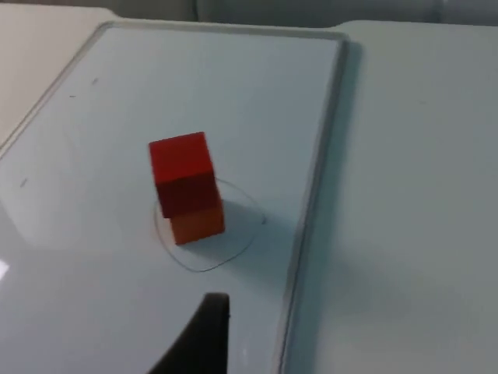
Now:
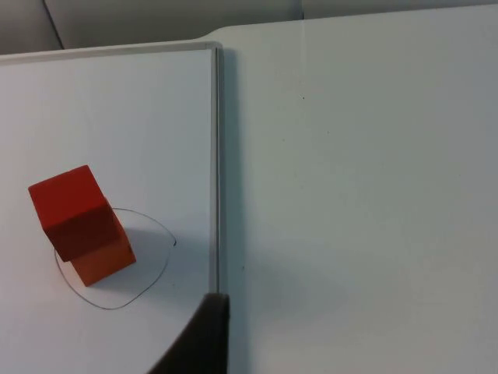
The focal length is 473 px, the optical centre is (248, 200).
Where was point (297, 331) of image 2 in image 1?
[367, 335]
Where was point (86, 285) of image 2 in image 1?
[177, 244]
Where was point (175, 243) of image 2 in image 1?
[264, 222]
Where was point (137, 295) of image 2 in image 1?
[219, 264]
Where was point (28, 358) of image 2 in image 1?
[117, 295]
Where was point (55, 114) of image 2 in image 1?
[179, 80]
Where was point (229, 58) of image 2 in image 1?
[353, 51]
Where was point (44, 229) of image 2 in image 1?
[156, 184]
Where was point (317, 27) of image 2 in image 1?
[452, 34]
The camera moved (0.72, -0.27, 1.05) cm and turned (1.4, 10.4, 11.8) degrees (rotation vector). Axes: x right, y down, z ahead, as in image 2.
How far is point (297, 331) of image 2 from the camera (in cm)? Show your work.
Match in image 1: (367, 335)
Lens distortion: small
With the camera's turn undone = (367, 335) rotated by (-1.4, -10.4, -11.8) degrees = (305, 325)
Disparity in x = 305 - 297 = 8 px, too small to triangulate
Estimated depth: about 39.6 cm
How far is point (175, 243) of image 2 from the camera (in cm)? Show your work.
Match in image 1: (264, 222)
Lens distortion: small
With the camera's turn undone = (264, 222) rotated by (-1.4, -10.4, -11.8) degrees = (184, 239)
Disparity in x = 184 - 175 = 9 px, too small to triangulate
Estimated depth: about 46.0 cm
